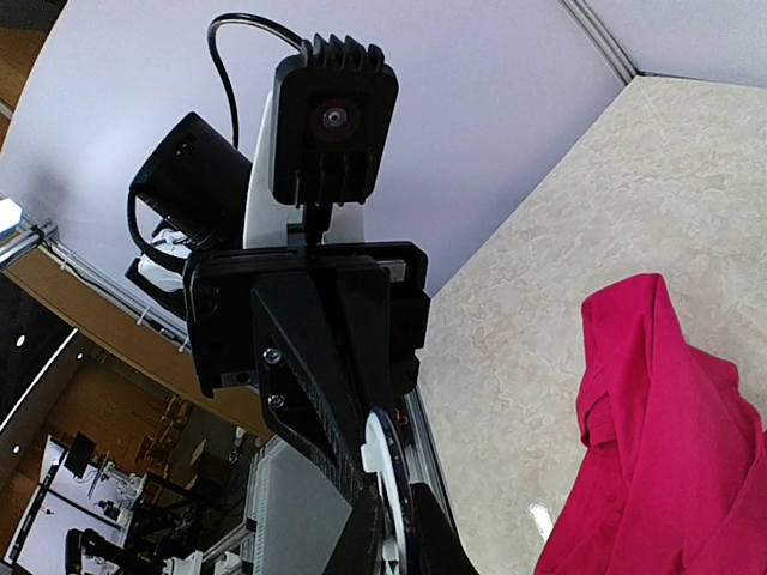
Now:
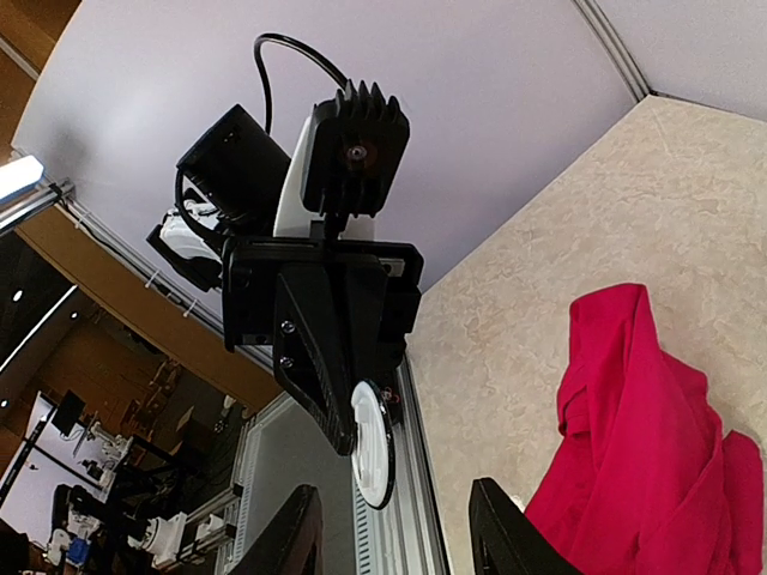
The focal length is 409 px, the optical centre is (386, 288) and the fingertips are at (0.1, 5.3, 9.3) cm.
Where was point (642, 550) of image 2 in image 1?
[688, 570]
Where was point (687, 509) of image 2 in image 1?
[735, 521]
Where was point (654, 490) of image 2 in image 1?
[696, 502]
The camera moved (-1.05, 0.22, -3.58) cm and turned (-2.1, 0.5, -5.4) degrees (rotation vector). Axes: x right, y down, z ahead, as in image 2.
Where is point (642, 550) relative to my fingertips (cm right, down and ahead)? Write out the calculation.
Match in image 1: (688, 570)
Lens distortion: too large to triangulate
Depth ~ 20.3 cm
Right of the camera ~ 17.7 cm
Down from the camera ~ 18.1 cm
From the fingertips = (right, down, depth) - fingertips = (17.7, 18.1, 20.3) - (0.1, 5.3, 9.3) = (17.6, 12.8, 11.0) cm
Between the fingers? no
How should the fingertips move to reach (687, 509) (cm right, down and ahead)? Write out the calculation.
Match in image 1: (735, 521)
Lens distortion: too large to triangulate
Depth ~ 19.6 cm
Right of the camera ~ 20.4 cm
Down from the camera ~ 15.0 cm
From the fingertips = (right, down, depth) - fingertips = (20.4, 15.0, 19.6) - (0.1, 5.3, 9.3) = (20.3, 9.7, 10.3) cm
Between the fingers? no
